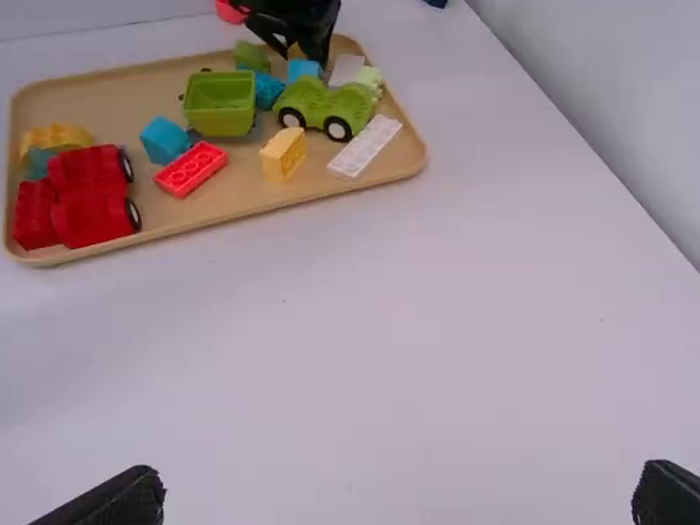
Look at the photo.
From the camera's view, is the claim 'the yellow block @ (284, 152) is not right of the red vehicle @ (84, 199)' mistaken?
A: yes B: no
A
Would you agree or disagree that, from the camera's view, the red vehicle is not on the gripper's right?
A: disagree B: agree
B
